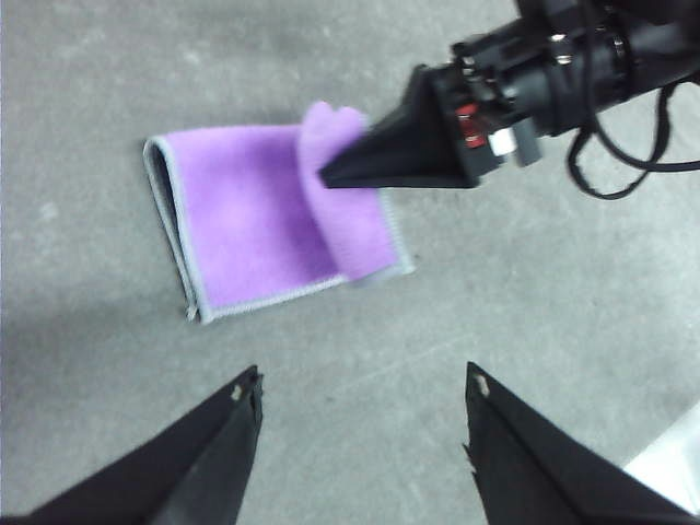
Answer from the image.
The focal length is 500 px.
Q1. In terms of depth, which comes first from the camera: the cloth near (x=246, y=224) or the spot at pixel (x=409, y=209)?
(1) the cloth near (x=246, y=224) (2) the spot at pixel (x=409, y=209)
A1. (1) the cloth near (x=246, y=224)

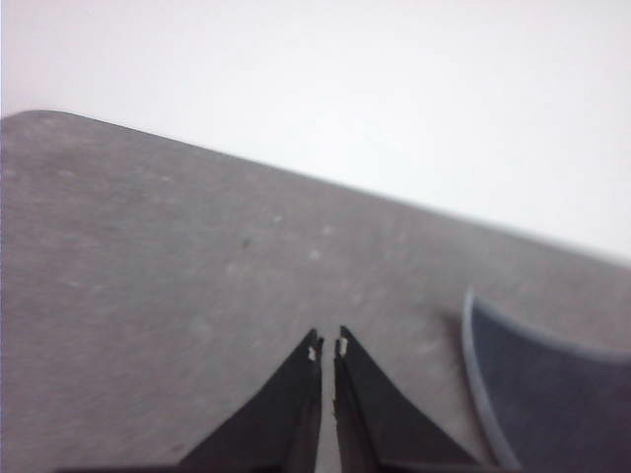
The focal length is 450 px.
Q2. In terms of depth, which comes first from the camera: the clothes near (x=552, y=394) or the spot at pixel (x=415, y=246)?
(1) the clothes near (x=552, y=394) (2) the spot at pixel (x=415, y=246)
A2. (1) the clothes near (x=552, y=394)

